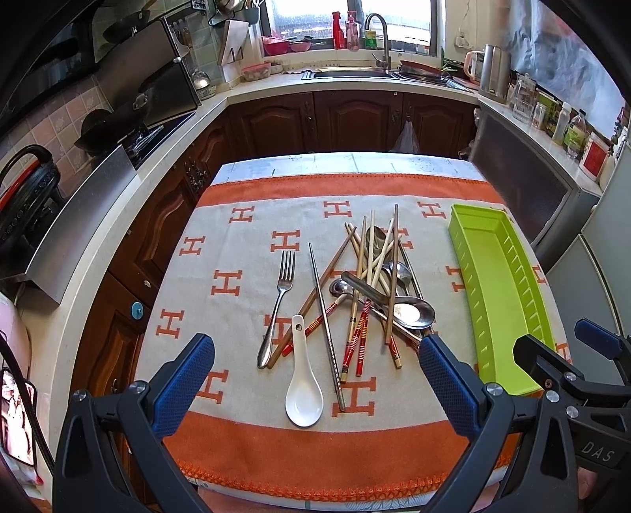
In terms of distance from the camera, does the surface at (293,211) exceed the surface at (229,397)?
Yep
farther from camera: the surface at (105,239) than the surface at (147,121)?
Nope
Find the depth of the surface at (272,329). Use a full sentence.
The image puts the surface at (272,329) at a depth of 29.5 cm.
Give me the direct distance from the surface at (480,313) to the surface at (229,397). Use a full sentence.
As the crow flies, the surface at (480,313) to the surface at (229,397) is 32.3 cm.
Give me the range from the camera to the surface at (496,152). Use a full sentence.
The surface at (496,152) has a depth from the camera of 68.0 cm.
Along the viewing direction, how far away is the surface at (480,313)? Use a full sentence.
Measured from the camera, the surface at (480,313) is 24.9 cm away.
What distance is there between the surface at (147,121) and the surface at (105,239)? Use a full sentence.
In the real scene, the surface at (147,121) and the surface at (105,239) are separated by 76.6 cm, point to point.
